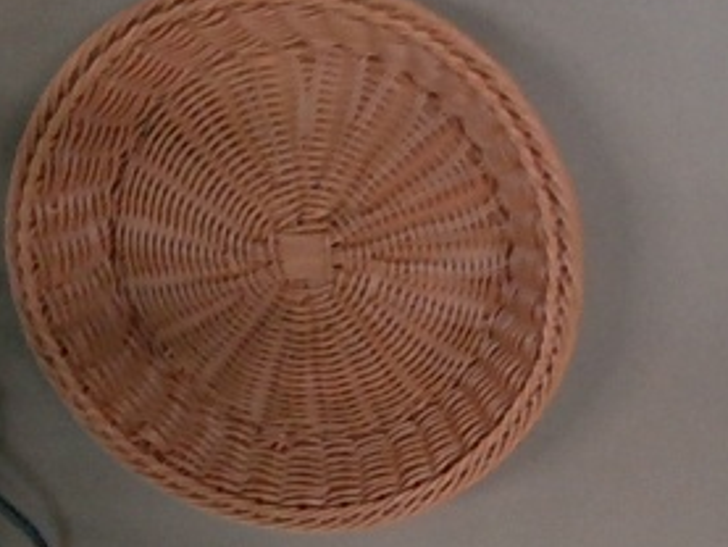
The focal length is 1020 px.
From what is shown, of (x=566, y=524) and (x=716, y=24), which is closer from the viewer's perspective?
(x=716, y=24)

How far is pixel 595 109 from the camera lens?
1.718 ft

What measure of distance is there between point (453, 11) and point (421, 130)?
0.202 feet

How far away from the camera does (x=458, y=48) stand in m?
0.47

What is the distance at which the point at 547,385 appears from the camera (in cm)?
51.1

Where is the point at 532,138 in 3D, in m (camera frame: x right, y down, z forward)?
(0.080, -0.064, 0.479)

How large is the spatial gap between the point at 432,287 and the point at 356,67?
122mm

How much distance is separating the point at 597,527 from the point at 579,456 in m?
0.05

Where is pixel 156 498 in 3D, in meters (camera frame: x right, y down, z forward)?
(-0.126, 0.138, 0.632)

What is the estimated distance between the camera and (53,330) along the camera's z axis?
1.822 feet

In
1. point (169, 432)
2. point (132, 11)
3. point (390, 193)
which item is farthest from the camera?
point (169, 432)

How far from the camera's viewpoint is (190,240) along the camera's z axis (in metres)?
0.57

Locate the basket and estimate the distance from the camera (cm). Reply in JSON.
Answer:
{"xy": [298, 248], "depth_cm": 55.8}

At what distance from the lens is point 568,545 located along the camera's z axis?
596 mm

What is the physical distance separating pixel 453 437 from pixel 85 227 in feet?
0.74

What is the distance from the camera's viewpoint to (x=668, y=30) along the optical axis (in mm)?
507

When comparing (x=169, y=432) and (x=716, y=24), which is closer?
(x=716, y=24)

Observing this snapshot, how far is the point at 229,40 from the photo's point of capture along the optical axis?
0.52m
